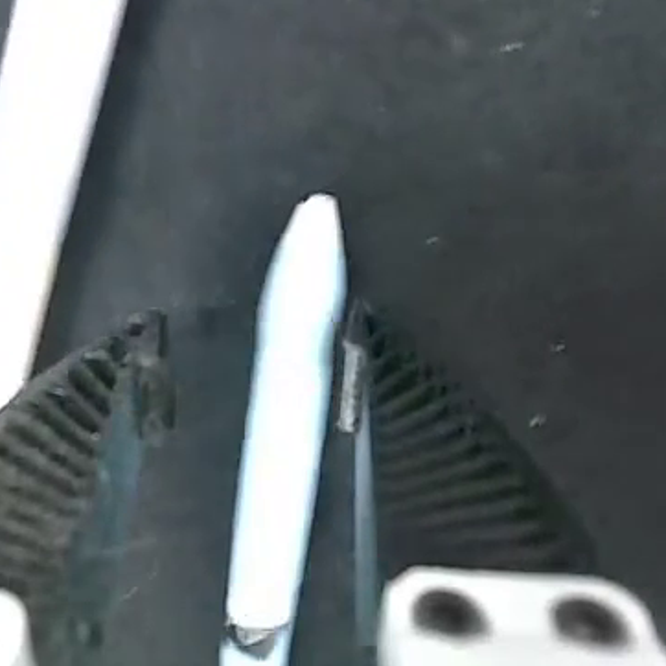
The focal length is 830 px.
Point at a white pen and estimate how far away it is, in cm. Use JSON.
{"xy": [304, 293], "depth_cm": 12.7}
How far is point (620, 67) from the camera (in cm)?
12.1
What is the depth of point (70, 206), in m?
0.128
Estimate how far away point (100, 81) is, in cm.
11.9
